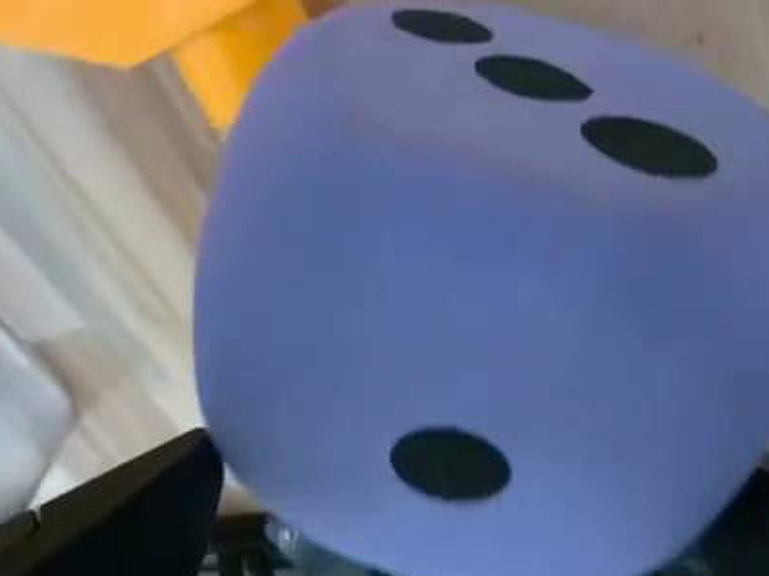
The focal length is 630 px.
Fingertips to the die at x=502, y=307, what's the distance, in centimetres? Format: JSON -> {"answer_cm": 4.8}
